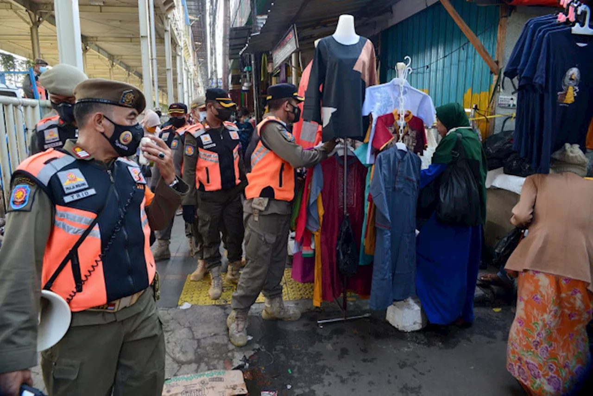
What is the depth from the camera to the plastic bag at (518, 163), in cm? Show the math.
Opposite edges: (503, 171), (533, 171)
Physical size parallel to the image plane ≈ 35.7 cm
Apparent size = 533 - 503 = 30 px
Focal length ≈ 380 px
Distance from the camera = focal length × physical size / apparent size = 380 × 35.7 / 30 = 452.2 cm
